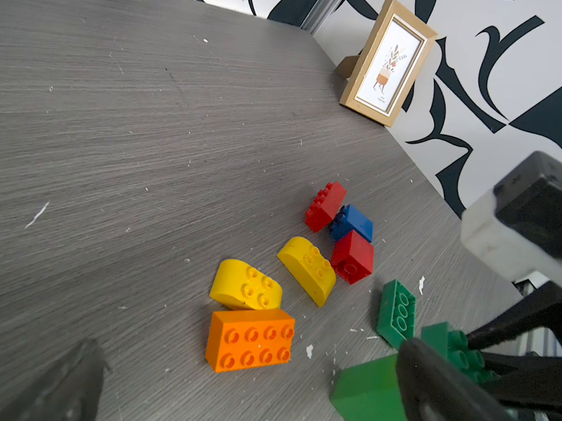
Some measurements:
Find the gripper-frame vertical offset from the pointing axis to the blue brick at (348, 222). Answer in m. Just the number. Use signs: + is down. 0.110
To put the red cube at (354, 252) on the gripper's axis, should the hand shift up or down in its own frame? down
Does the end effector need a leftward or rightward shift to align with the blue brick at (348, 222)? right
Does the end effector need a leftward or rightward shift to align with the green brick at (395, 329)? right
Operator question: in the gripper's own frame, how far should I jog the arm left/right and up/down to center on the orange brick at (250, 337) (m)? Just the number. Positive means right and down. [0.004, 0.101]
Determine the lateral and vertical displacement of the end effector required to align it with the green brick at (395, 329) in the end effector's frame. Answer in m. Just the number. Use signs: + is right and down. [0.150, 0.174]
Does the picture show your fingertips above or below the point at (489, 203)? below
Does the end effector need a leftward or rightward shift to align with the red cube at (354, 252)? right
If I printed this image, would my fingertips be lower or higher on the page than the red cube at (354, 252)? lower
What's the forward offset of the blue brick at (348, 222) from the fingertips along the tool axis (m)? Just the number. 0.237
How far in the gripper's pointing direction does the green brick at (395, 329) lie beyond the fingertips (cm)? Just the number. 15.2
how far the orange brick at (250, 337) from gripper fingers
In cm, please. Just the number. 13.3
